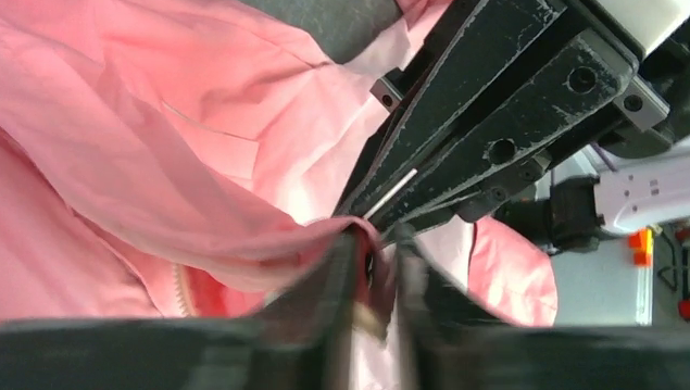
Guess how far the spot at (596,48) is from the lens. Measured from the camera, the spot at (596,48) is 5.0 inches away.
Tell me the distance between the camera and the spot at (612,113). In camera coordinates, the spot at (612,113) has a depth of 6.1 inches.
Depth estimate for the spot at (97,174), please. From the lens, the spot at (97,174) is about 9.6 inches away.
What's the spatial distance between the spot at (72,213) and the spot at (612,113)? The spot at (72,213) and the spot at (612,113) sit about 11.2 inches from each other.
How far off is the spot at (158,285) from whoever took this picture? The spot at (158,285) appears at a camera distance of 12.3 inches.
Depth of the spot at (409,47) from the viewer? Looking through the camera, the spot at (409,47) is about 18.5 inches away.
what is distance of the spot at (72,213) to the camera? Seen from the camera, the spot at (72,213) lies at a depth of 11.2 inches.
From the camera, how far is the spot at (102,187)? The distance from the camera to the spot at (102,187) is 9.5 inches.
